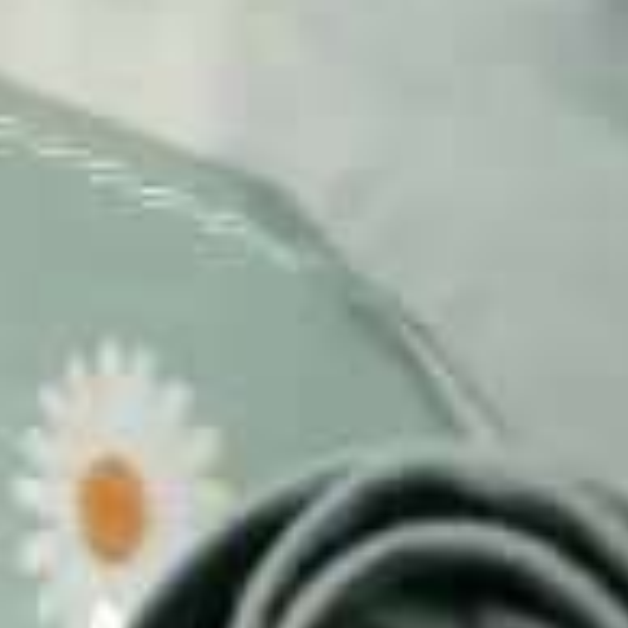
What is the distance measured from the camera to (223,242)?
0.515 m

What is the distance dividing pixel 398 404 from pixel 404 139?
0.270 feet

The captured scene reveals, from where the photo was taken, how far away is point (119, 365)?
550 mm

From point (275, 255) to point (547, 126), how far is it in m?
0.112

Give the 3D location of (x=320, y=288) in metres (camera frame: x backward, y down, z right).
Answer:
(-0.482, -0.008, 0.002)

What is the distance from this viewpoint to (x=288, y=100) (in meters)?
0.498

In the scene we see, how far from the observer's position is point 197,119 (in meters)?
0.529

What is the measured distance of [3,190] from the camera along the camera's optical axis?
0.609 meters

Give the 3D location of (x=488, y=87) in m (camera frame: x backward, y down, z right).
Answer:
(-0.441, -0.067, 0.051)

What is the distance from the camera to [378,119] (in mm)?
470

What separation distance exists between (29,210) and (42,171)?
0.056 feet

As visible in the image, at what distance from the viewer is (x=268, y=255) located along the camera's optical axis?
50.0 centimetres

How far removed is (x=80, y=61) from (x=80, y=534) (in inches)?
7.22

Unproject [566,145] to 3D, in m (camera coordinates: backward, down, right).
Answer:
(-0.420, -0.047, 0.071)

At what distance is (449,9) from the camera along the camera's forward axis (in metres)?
0.454

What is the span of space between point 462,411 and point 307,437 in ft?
0.218

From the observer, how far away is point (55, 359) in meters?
0.577

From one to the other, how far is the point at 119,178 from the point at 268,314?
0.319 feet
